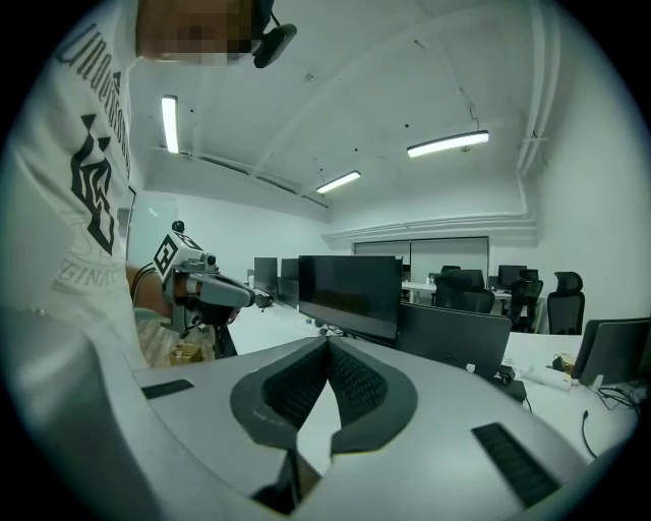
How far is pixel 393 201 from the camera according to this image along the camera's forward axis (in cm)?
335.7

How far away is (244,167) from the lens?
3.19m

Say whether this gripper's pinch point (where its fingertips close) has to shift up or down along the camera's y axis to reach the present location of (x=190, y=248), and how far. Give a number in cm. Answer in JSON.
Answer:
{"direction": "up", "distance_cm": 7.6}

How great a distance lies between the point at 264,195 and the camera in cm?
370.1

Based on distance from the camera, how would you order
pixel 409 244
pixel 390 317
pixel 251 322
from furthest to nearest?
pixel 409 244 → pixel 251 322 → pixel 390 317

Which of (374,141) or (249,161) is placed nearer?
(374,141)

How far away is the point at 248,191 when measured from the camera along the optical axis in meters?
3.40

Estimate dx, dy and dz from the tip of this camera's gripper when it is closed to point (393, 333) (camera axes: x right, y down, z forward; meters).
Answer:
(0.254, 0.221, 0.437)

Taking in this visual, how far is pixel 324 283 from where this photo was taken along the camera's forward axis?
78.4cm

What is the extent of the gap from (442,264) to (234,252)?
15.327 feet

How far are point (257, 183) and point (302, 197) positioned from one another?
141.0 cm

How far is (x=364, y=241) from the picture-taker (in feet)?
14.43

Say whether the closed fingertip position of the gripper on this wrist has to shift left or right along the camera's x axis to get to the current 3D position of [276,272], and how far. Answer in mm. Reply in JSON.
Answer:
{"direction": "left", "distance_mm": 462}

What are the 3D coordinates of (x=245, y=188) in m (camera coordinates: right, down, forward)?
(-2.089, -1.846, 3.352)

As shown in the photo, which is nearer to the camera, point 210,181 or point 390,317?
point 390,317

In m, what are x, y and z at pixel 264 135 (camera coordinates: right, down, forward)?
(-1.222, -2.408, 2.309)

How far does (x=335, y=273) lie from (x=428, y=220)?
9.295ft

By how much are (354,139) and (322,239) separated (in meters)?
3.06

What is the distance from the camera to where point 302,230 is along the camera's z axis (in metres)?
4.45

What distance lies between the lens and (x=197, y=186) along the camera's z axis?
2588mm

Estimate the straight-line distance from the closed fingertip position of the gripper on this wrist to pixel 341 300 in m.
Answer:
0.62

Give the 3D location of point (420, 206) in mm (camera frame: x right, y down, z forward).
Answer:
(1943, -1210, 2902)

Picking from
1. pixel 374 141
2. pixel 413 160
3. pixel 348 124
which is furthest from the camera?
pixel 413 160

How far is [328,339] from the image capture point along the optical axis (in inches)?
4.24

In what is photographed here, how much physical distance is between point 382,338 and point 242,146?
3920 millimetres

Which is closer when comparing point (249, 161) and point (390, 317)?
point (390, 317)

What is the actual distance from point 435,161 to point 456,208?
106.6cm
